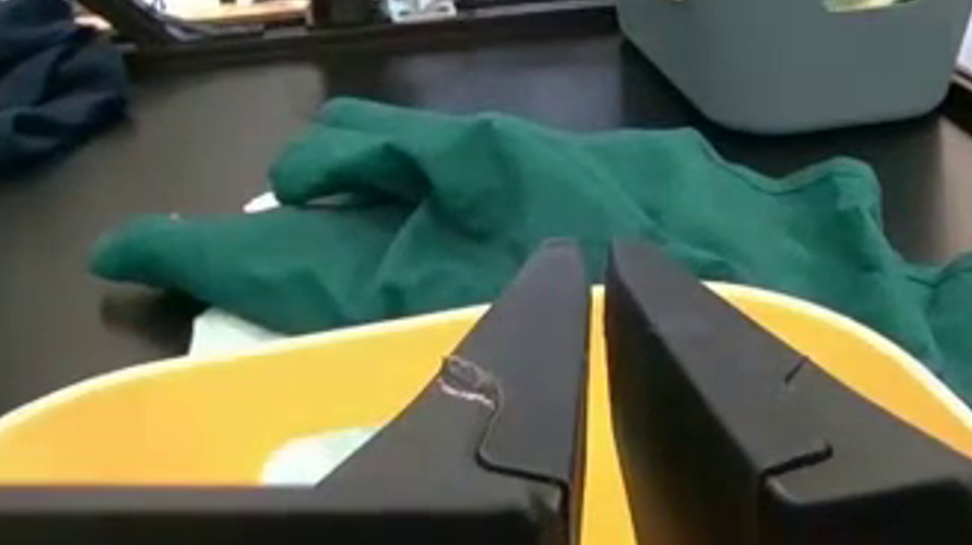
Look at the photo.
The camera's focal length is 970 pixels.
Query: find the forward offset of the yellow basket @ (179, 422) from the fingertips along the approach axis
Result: Approximately 8.1 cm.
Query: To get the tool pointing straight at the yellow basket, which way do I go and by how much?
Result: Left 8.7 cm / down 7.9 cm.
